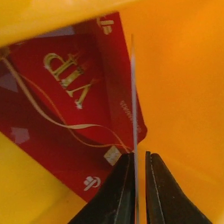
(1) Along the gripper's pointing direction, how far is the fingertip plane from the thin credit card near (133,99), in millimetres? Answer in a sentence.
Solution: Along the tool axis, the thin credit card near (133,99) sits beyond the tool tip by 38 millimetres.
